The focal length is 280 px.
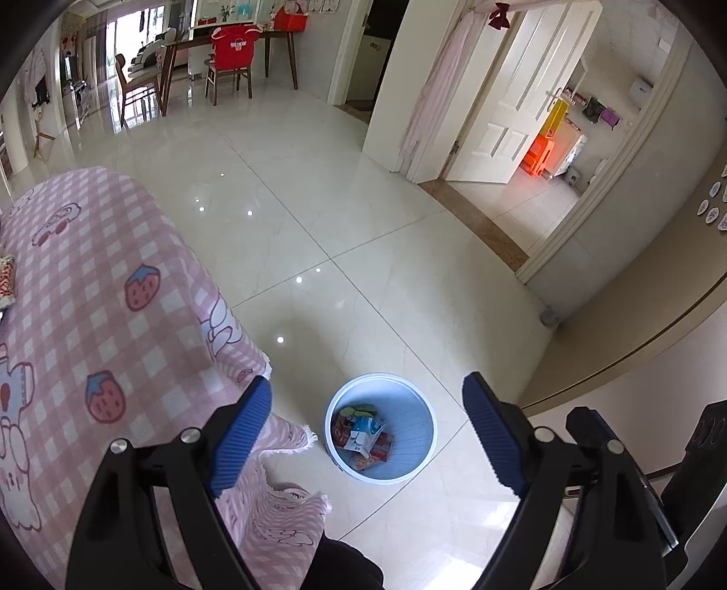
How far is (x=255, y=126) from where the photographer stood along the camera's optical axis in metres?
1.602

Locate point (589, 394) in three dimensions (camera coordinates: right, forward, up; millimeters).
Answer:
(600, 543, -239)

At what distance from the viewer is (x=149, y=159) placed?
1207 millimetres

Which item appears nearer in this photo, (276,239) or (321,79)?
(276,239)

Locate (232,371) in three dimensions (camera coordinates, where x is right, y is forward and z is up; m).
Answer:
(-0.161, 0.305, -0.080)

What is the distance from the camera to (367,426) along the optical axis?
0.713m

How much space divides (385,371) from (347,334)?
0.175 m

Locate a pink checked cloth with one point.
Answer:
[91,318]

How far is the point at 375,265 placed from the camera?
3.677ft

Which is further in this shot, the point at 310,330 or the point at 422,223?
the point at 422,223

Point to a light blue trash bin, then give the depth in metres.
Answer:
(409, 459), 0.583 metres

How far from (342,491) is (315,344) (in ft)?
1.522

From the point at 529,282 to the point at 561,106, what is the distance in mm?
2391

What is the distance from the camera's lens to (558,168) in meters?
2.488

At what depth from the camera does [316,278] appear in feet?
3.333

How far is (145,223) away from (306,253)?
3.086 feet

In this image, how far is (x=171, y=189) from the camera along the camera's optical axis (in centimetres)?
110.2

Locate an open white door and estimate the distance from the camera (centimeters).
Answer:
(500, 114), 131.6 centimeters

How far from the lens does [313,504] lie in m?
0.407

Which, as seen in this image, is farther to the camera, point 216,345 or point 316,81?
point 316,81
